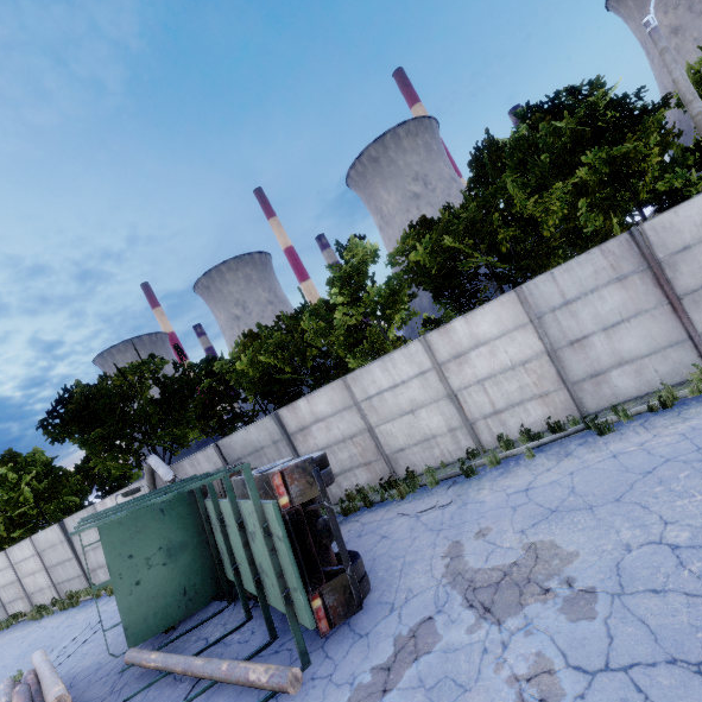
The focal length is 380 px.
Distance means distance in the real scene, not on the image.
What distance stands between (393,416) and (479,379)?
2.72 meters

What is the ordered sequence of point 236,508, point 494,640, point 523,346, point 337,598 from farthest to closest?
point 523,346 > point 236,508 > point 337,598 > point 494,640

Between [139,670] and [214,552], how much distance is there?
2.78 metres

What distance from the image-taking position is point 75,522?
1823 cm

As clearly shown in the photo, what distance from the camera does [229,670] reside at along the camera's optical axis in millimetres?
6219

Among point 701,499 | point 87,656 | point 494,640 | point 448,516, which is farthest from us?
point 87,656

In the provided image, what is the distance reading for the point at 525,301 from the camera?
975 centimetres

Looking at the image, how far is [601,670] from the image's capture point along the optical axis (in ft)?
12.7

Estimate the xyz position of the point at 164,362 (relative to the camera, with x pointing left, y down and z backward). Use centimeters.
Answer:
(1020, 67, -2069)

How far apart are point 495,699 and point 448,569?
2.51 metres

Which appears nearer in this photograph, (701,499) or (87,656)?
(701,499)

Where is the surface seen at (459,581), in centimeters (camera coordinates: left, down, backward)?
(-178, 380, -619)

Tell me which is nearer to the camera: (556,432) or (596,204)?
(556,432)

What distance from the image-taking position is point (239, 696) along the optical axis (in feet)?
20.1

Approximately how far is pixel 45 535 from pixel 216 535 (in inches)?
636

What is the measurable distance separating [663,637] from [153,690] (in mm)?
8944

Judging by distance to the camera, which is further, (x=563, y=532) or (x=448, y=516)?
(x=448, y=516)

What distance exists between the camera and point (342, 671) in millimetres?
5547

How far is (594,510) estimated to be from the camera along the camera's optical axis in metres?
6.24

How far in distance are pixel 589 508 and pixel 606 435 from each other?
2.73 m

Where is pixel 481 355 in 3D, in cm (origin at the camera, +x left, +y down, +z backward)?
(-355, 14, -1037)

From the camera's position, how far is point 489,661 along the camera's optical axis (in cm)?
457

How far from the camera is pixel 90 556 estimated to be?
59.3ft
